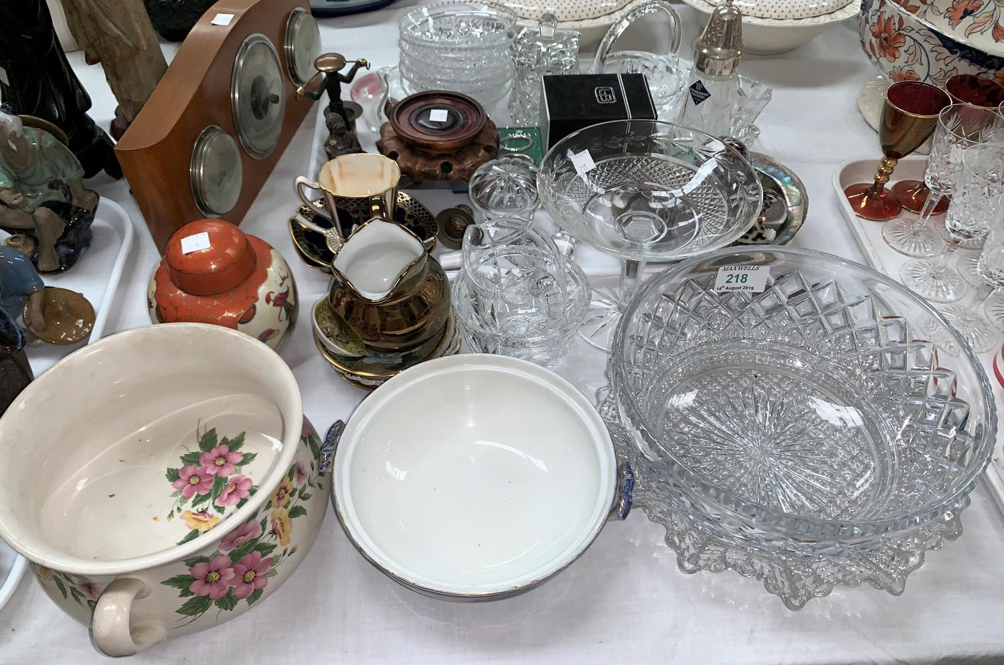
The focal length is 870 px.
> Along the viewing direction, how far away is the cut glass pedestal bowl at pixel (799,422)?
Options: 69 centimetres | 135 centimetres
69 centimetres
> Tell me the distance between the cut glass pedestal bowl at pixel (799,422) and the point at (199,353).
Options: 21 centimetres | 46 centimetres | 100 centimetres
46 centimetres
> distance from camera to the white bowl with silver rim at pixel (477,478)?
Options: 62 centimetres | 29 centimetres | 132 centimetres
62 centimetres
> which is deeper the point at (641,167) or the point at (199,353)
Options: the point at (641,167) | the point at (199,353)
the point at (641,167)
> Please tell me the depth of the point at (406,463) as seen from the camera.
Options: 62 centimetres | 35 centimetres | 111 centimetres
62 centimetres
